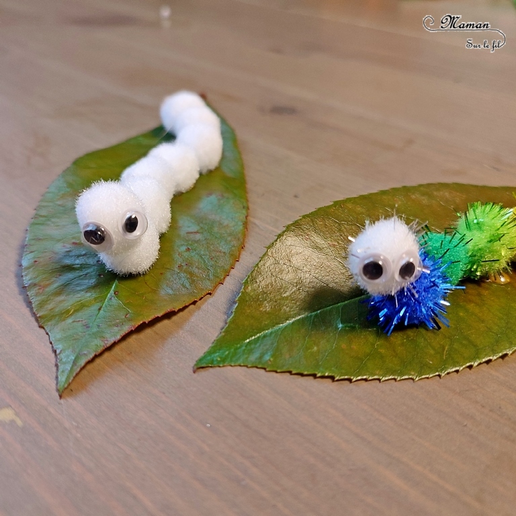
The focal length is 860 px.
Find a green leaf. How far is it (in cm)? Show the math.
Location: (109, 295)
Edge pixels: (39, 318), (242, 175)
Apparent size = √((242 - 39)² + (318 - 175)²) = 248 px
Physical size ≈ 4.2 cm
Depth = focal length × physical size / apparent size = 860 × 4.2 / 248 = 14.6 cm
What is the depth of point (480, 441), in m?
0.121
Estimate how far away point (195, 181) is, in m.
0.168
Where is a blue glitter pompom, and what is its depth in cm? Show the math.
Location: (416, 299)
Edge pixels: (378, 323), (448, 279)
Apparent size = √((448 - 378)² + (323 - 279)²) = 83 px
Physical size ≈ 1.3 cm
Depth = focal length × physical size / apparent size = 860 × 1.3 / 83 = 13.5 cm
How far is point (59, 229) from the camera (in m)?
0.153
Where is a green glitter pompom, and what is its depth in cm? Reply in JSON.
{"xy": [448, 253], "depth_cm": 13.7}
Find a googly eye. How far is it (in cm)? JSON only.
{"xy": [97, 236], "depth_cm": 13.0}
